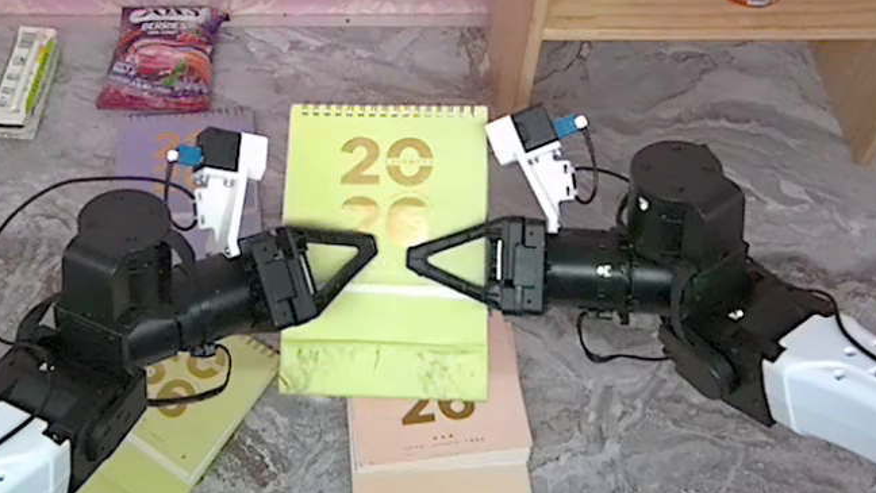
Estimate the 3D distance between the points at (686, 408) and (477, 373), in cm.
31.1
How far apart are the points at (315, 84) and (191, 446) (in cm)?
44.6
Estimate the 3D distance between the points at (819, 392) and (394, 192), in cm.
30.9
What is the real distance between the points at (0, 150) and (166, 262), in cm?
56.5
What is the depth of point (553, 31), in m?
0.933
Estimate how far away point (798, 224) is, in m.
1.049
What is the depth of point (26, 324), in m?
0.629
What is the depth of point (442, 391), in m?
0.720
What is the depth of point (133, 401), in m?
0.615
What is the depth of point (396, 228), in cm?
74.2
